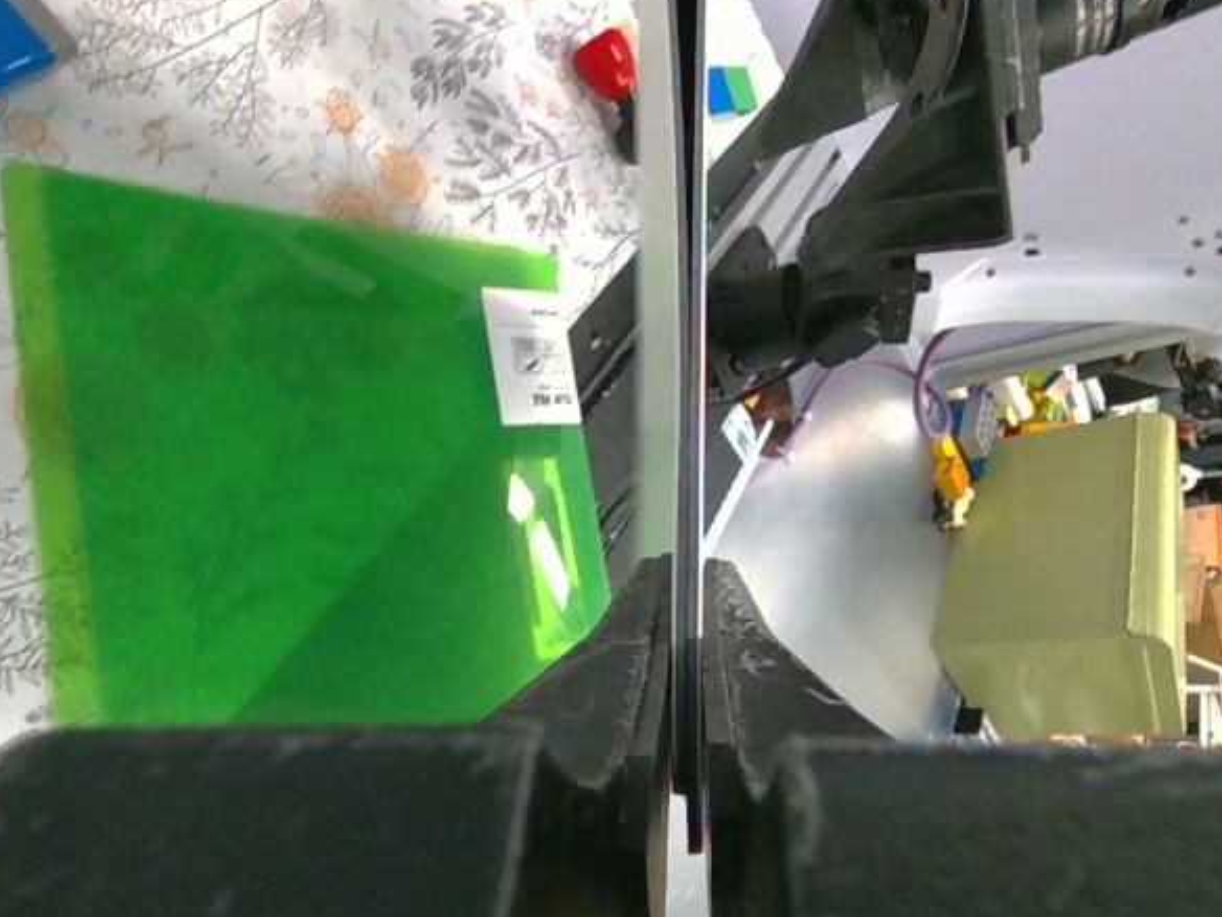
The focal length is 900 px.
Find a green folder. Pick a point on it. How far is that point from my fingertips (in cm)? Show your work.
Where the fingertips would meet: pixel (685, 577), depth ≈ 14.9 cm
Green folder: pixel (321, 543), depth ≈ 36.9 cm
Ahead = object depth − fingertip depth = 36.9 − 14.9 = 22.0 cm
Right of the fingertips ≈ -15.3 cm
Down from the fingertips ≈ 1.4 cm
Distance = √(ahead² + right² + down²) = √(22.0² + (-15.3)² + 1.4²) = 26.8 cm
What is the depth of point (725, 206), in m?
0.670
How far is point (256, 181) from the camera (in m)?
0.372
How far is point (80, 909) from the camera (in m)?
0.030
